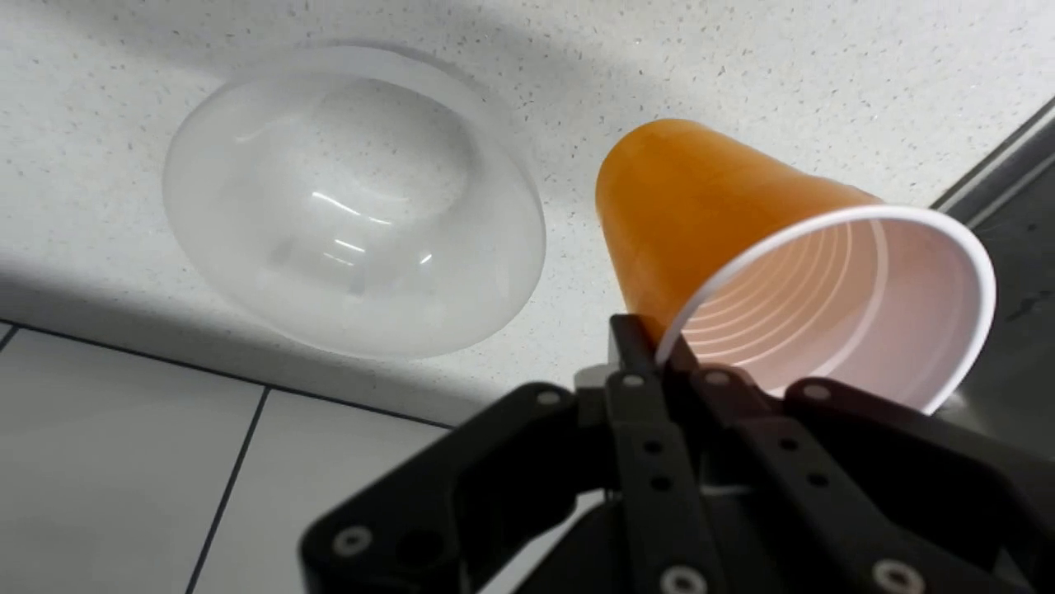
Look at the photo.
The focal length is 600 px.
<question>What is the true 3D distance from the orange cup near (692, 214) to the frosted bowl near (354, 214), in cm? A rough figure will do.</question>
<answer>around 30 cm</answer>
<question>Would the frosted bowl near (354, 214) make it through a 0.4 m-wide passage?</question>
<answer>yep</answer>
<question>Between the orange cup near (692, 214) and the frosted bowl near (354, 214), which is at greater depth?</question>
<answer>the frosted bowl</answer>
